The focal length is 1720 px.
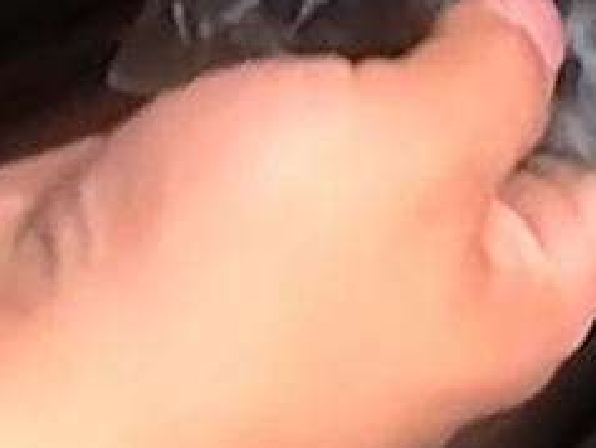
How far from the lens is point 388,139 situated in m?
0.23

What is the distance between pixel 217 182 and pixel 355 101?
2.3 centimetres

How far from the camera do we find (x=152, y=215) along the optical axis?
0.22 meters

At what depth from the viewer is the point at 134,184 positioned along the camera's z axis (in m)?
0.22

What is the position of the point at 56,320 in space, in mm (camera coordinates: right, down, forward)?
(-30, 12, 218)

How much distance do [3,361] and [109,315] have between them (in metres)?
0.01

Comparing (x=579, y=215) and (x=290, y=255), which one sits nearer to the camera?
(x=290, y=255)

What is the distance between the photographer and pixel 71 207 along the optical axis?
22.6cm

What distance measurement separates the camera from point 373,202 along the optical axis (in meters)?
0.23

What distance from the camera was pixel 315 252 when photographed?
0.22 metres

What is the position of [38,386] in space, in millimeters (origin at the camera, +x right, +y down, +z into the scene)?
(-31, 20, 215)

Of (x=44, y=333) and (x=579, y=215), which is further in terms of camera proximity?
(x=579, y=215)

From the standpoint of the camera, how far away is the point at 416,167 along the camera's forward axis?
0.23 meters

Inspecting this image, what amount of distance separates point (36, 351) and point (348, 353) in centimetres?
3.9

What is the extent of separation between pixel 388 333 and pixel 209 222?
0.03 m

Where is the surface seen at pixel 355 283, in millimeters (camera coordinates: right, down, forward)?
(8, 8, 226)

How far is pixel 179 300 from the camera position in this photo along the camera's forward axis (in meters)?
0.22

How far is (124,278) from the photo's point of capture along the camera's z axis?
22.0 cm

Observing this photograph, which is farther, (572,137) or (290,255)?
(572,137)

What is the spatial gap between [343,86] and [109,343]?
4.7cm
